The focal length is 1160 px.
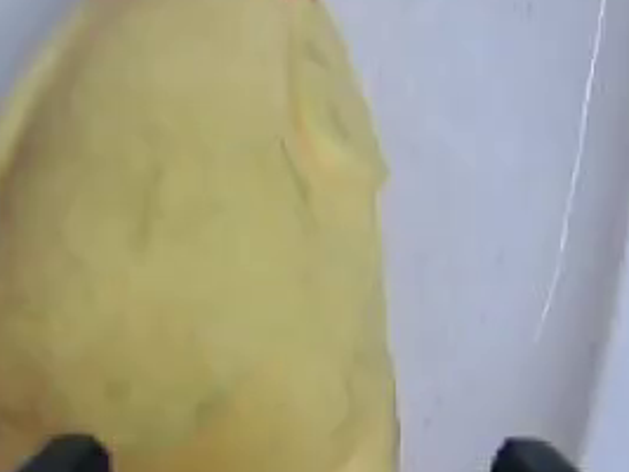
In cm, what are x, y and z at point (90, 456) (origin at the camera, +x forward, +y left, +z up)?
(11.2, 2.2, -2.1)

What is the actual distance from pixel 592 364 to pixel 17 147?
14.9 centimetres

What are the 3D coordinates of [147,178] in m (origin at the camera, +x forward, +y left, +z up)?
(0.186, 0.027, 0.009)

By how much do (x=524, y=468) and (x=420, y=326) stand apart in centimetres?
17.7

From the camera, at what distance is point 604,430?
27.9 centimetres

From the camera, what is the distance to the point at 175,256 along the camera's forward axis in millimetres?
179

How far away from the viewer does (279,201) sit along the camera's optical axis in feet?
0.62

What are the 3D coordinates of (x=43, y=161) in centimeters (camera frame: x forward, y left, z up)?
(19.7, 4.6, 1.3)

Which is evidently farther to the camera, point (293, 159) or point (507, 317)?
point (507, 317)

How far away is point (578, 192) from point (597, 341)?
0.128 feet

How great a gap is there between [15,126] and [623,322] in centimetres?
15.6

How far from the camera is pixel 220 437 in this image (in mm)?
174

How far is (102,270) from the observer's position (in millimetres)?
178

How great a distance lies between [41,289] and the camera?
0.18 meters

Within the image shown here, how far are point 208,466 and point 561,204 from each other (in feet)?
0.50

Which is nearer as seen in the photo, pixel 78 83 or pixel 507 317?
pixel 78 83

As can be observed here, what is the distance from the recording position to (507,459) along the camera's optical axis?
0.11 m

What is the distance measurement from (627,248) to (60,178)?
0.524ft

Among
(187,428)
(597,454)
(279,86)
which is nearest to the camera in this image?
(187,428)

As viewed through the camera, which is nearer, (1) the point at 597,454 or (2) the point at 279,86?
(2) the point at 279,86

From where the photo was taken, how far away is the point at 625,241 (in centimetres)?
29.5

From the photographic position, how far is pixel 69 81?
0.21m

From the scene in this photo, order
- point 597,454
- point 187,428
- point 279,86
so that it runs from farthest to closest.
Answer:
point 597,454, point 279,86, point 187,428
